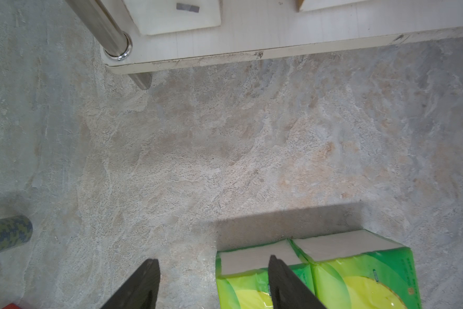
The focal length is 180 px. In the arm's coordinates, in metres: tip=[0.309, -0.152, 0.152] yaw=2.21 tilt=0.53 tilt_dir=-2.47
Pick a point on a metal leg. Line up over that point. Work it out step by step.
Metal leg: pixel (91, 11)
Where the gripper would land: (216, 212)
Offset right in the image: about -0.096 m
Offset up in the image: about 0.165 m
Image right, in the arm's axes = (cos(yaw), sin(yaw)) = (cos(2.21), sin(2.21)) = (-0.597, 0.803)
Image up, in the arm's axes = (-sin(yaw), cos(yaw)) = (-0.803, -0.597)
Move = offset right * image right + offset up * image up = -0.096 * (-0.597, 0.803) + 0.165 * (-0.803, -0.597) = (-0.075, -0.176) m
New position = tip + move = (0.309, -0.152) + (-0.075, -0.176) = (0.234, -0.328) m
Distance to move = sqrt((-0.075)^2 + (-0.176)^2) = 0.191 m
Lined up before moving (within 0.02 m)? 0.191 >= 0.02, so no
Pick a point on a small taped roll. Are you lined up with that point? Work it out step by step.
Small taped roll: pixel (16, 230)
Where the gripper would land: (216, 212)
Offset right in the image: about -0.259 m
Offset up in the image: about -0.018 m
Image right, in the arm's axes = (cos(yaw), sin(yaw)) = (cos(2.21), sin(2.21)) = (-0.597, 0.803)
Image up, in the arm's axes = (-sin(yaw), cos(yaw)) = (-0.803, -0.597)
Move = offset right * image right + offset up * image up = -0.259 * (-0.597, 0.803) + (-0.018) * (-0.803, -0.597) = (0.169, -0.197) m
New position = tip + move = (0.309, -0.152) + (0.169, -0.197) = (0.478, -0.349) m
Distance to move = sqrt(0.169^2 + (-0.197)^2) = 0.260 m
Lined up (within 0.02 m)? 0.260 >= 0.02, so no
